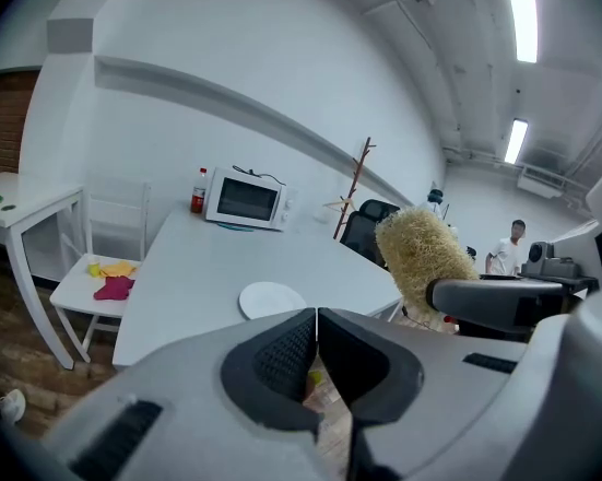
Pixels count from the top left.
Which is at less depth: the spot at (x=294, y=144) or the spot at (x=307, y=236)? spot at (x=307, y=236)
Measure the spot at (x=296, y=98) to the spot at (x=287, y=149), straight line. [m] 0.39
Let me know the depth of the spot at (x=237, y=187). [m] 0.71
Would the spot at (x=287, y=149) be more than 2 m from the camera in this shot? No.
